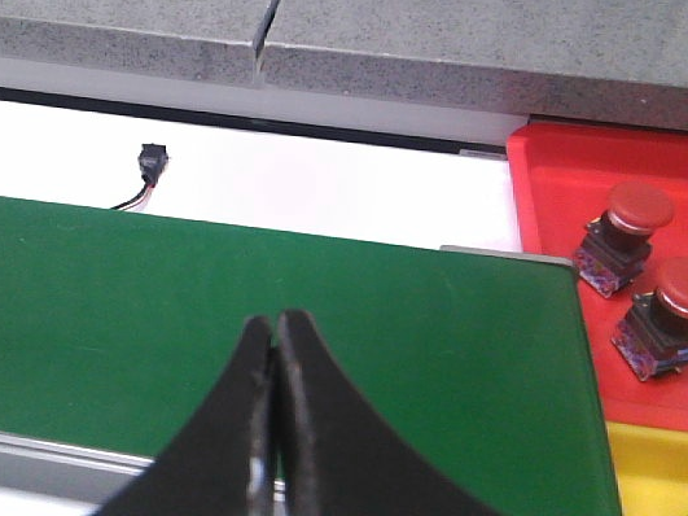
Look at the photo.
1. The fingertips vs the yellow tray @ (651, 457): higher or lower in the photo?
Higher.
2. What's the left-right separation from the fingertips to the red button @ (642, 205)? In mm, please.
222 mm to the right.
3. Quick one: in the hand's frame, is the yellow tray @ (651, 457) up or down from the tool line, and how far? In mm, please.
184 mm down.
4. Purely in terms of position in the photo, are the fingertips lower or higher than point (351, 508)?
Higher.
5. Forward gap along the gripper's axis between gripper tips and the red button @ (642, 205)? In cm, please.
27.0 cm.
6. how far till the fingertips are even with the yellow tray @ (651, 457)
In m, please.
0.176 m.
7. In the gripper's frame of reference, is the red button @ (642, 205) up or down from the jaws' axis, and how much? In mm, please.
76 mm down.
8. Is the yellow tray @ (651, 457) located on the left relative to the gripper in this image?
No.
